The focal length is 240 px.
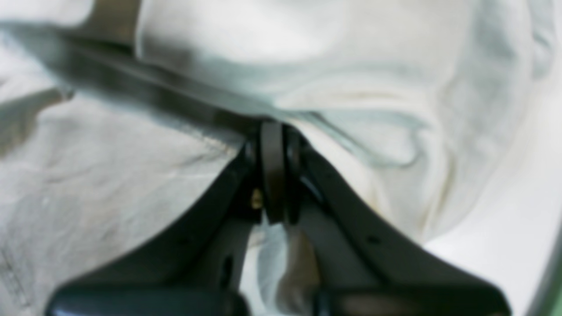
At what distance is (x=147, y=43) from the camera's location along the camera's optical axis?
0.11m

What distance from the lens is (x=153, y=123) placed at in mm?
121

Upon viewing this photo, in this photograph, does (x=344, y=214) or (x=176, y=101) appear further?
(x=176, y=101)

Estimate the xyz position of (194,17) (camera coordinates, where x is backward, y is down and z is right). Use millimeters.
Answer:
(-110, -65, -40)

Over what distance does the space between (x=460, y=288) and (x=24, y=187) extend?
0.569 ft

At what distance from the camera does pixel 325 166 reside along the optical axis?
88 millimetres

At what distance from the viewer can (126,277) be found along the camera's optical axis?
0.154 feet

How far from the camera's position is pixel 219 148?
121 mm

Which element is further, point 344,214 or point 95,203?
point 95,203

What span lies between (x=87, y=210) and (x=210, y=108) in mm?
80

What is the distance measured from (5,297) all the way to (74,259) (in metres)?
0.04

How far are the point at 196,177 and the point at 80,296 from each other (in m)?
0.09

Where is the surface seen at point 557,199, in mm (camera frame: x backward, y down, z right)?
(-107, 18, 125)

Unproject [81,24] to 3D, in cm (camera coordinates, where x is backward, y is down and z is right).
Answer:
(-11.0, -6.2, -9.3)

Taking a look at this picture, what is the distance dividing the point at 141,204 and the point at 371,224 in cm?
11.2

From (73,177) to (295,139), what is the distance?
0.11m

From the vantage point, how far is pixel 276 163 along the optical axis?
93mm

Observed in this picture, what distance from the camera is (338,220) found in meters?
0.07

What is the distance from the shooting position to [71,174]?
11.8 cm

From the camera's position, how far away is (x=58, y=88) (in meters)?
0.12
